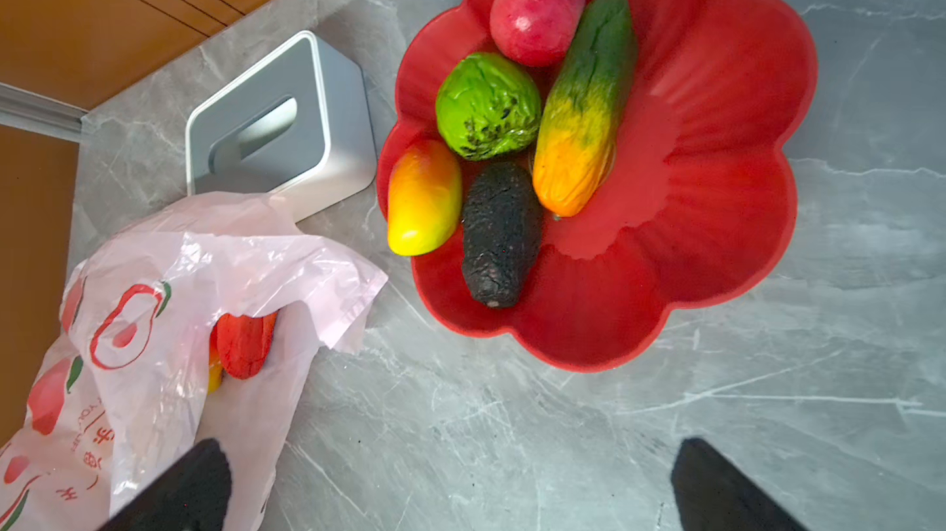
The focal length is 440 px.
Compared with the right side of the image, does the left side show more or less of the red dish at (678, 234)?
less
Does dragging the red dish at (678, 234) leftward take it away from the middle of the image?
no
